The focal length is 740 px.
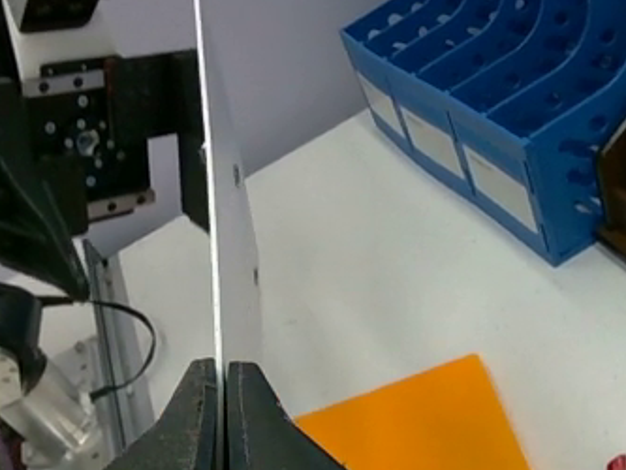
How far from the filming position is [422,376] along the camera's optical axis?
1.871 ft

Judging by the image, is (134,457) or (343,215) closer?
(134,457)

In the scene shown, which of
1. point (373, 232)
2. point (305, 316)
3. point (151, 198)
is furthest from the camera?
point (373, 232)

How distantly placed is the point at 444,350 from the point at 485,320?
0.133ft

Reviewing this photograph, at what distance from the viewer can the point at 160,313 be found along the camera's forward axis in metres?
0.758

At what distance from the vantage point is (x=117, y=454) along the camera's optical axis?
0.624m

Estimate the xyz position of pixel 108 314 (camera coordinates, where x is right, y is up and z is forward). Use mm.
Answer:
(-221, -86, 779)

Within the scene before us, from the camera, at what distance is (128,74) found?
0.416 metres

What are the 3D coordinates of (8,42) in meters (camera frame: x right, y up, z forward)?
(-0.176, 0.112, 0.413)

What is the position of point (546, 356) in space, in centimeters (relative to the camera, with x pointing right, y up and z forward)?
(16.6, -8.8, 55.1)

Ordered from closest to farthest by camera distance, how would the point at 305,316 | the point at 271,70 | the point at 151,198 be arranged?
the point at 151,198, the point at 305,316, the point at 271,70

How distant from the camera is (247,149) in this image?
35.46 inches

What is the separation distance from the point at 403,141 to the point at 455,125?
156 mm

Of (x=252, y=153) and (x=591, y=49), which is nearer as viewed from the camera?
(x=591, y=49)

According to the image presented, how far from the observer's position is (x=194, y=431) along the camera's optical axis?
0.099m

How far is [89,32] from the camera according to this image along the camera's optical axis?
1.332ft

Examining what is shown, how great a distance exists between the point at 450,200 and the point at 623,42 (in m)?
0.203

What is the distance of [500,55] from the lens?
665mm

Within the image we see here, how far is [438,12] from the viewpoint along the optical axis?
75.0cm

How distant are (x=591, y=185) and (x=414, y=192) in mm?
198

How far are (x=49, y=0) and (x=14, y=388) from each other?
13.25 inches

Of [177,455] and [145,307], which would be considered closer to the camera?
[177,455]

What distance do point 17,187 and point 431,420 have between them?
0.332m
